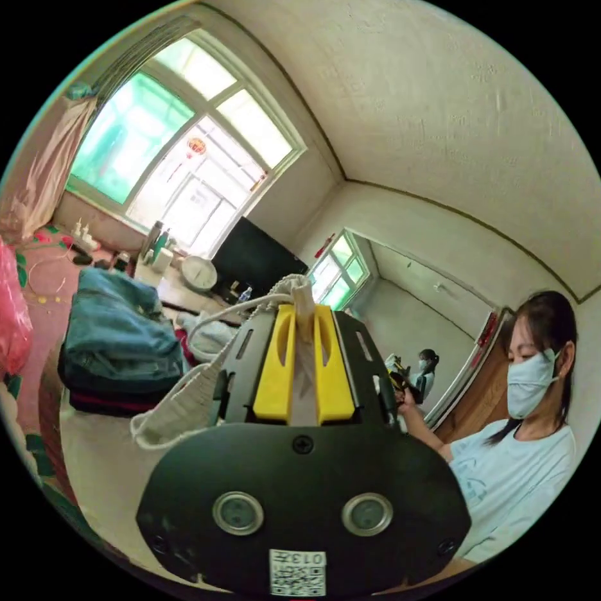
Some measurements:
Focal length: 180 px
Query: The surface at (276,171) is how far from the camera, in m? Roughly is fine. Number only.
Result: 1.5
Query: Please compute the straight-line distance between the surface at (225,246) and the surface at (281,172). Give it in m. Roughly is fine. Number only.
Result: 0.9
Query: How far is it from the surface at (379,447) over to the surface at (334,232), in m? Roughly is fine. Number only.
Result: 2.0
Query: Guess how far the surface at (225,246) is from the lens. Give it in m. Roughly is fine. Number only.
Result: 1.4
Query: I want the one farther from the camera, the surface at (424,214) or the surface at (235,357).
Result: surface at (424,214)
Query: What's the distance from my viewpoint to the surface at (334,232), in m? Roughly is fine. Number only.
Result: 1.8
